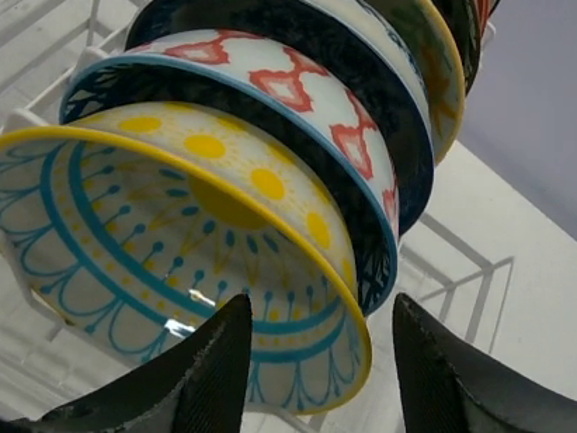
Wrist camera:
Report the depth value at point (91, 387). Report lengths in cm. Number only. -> 40.0
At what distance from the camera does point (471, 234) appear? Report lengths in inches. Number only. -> 24.8
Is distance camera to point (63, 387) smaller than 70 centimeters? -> yes
